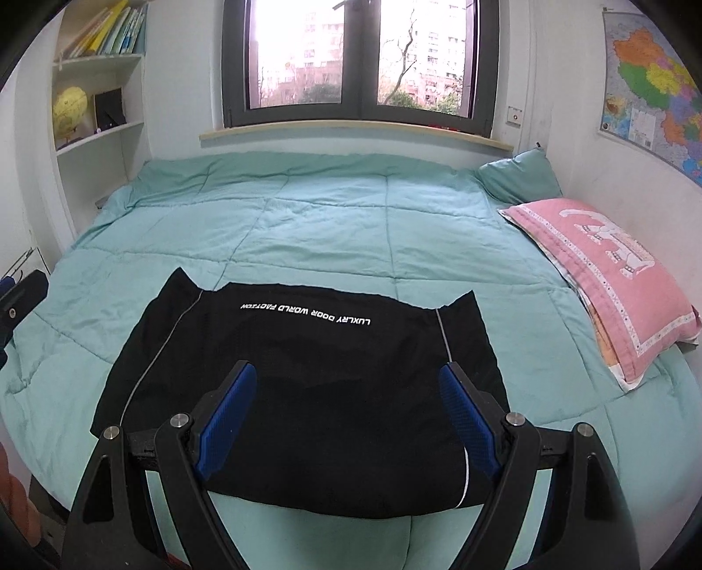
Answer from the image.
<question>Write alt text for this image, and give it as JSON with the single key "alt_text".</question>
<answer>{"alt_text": "Black fabric item laid out on a teal quilted bed below a window, with a pink pillow and a colourful wall map on the right and gripper fingers in the foreground."}</answer>
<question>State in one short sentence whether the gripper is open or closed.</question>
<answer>The grippers in the foreground are open.</answer>
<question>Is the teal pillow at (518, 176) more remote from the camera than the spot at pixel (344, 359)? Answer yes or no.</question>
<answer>yes</answer>
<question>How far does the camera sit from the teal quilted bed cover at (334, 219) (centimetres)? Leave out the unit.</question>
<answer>75.2</answer>
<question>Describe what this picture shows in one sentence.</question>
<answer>A black piece of fabric with white lettering lies spread on a bed with a teal quilted cover, with pillows to the right, a window behind, and black gripper fingers with blue pads in the foreground.</answer>
